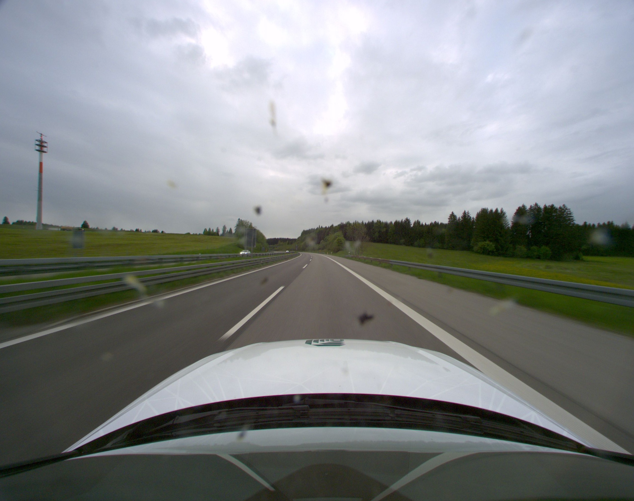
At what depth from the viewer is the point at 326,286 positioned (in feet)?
33.4

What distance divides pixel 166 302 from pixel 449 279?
1115 cm

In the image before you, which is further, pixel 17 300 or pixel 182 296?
pixel 182 296

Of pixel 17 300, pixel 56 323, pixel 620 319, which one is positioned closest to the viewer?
pixel 620 319

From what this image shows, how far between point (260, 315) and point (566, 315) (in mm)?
6916

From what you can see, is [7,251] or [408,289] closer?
[408,289]

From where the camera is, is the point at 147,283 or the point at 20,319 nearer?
the point at 20,319

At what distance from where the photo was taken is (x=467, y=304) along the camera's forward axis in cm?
646

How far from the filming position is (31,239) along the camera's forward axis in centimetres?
6060

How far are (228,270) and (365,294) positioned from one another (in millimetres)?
10863

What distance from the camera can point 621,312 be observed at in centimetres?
459

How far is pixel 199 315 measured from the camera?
19.1 ft

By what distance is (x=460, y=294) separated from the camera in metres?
7.94

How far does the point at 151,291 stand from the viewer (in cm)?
854

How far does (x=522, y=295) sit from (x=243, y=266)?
56.3ft

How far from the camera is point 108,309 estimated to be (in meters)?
6.63

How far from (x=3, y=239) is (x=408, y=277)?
295ft

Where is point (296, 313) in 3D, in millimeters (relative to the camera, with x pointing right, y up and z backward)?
(-630, -1585, -5910)

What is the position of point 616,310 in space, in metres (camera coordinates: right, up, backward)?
(5.79, -1.19, -4.66)

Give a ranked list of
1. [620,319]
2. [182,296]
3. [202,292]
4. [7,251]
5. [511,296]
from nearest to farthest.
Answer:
[620,319], [511,296], [182,296], [202,292], [7,251]

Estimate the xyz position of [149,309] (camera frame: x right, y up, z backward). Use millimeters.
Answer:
(-4813, -1664, -6639)

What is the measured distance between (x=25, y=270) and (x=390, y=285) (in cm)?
1252

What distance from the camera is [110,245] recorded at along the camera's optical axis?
60.6 m
